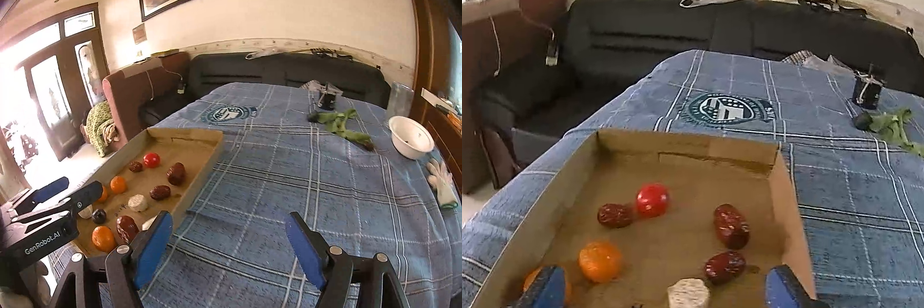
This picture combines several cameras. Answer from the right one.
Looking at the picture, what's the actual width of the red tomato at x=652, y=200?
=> Roughly 29 mm.
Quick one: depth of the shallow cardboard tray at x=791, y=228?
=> That's 246 mm.
